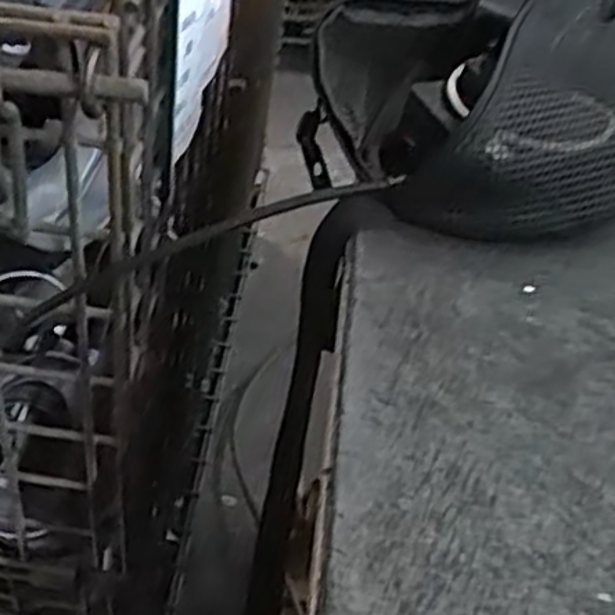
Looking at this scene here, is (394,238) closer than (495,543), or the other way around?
(495,543)

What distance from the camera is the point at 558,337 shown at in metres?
0.388

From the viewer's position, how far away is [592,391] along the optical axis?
0.369m

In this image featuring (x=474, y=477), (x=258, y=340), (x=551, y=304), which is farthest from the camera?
(x=258, y=340)

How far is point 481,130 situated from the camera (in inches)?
15.41

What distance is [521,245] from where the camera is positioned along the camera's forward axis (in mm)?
414

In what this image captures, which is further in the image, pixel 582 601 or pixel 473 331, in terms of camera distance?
pixel 473 331

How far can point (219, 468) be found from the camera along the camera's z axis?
47.85 inches

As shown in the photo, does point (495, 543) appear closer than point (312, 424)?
Yes

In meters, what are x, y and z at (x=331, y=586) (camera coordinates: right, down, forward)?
(0.008, 0.089, 0.292)

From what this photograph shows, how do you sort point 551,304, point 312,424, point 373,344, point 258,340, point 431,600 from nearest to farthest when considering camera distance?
point 431,600, point 373,344, point 551,304, point 312,424, point 258,340

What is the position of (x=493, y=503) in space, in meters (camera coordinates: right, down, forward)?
(0.064, 0.068, 0.324)

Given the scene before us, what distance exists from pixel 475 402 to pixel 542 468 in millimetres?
34

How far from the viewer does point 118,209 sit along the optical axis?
16.01 inches

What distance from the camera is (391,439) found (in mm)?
335

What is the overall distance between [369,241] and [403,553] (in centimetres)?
15.1

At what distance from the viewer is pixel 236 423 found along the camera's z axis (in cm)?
127.5

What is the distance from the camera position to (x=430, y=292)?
391 millimetres

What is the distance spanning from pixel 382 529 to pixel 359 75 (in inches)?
10.17

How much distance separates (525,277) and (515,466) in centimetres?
10.1

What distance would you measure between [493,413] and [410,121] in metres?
0.161

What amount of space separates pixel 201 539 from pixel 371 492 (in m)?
0.919

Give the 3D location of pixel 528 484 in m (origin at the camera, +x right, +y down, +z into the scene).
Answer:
(0.078, 0.063, 0.331)
